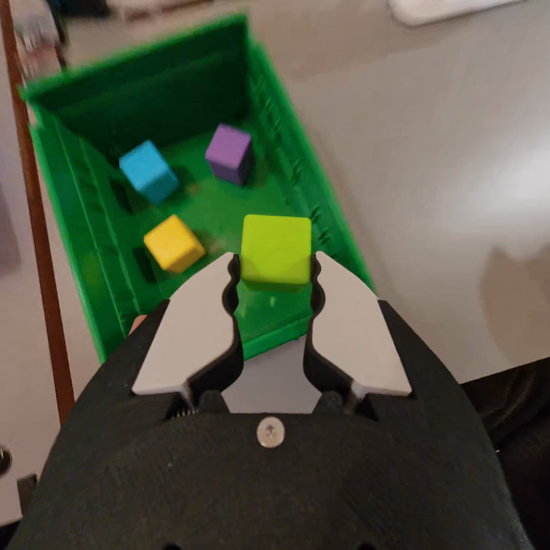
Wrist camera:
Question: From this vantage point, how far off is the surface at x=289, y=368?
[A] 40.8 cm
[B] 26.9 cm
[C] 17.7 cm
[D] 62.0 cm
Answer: [B]

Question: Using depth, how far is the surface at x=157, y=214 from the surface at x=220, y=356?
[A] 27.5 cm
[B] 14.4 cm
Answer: [A]

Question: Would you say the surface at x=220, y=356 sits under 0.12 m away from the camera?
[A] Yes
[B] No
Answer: [A]

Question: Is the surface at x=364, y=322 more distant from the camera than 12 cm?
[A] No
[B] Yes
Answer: [A]

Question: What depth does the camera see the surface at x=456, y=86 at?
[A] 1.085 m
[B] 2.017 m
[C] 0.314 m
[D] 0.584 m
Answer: [C]

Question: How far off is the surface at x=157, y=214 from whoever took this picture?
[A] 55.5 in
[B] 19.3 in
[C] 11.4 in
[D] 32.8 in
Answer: [C]

